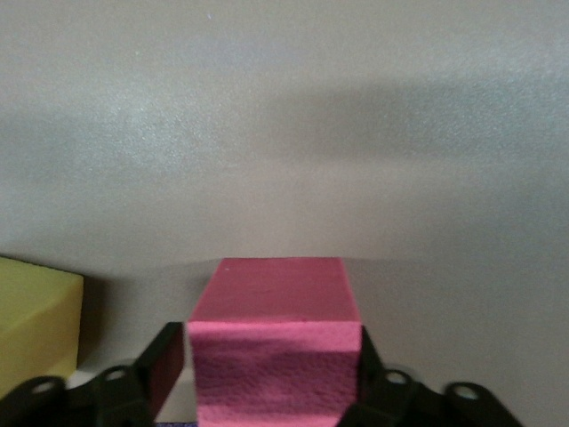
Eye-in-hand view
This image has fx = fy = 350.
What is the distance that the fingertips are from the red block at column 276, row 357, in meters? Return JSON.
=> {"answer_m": 0.043}
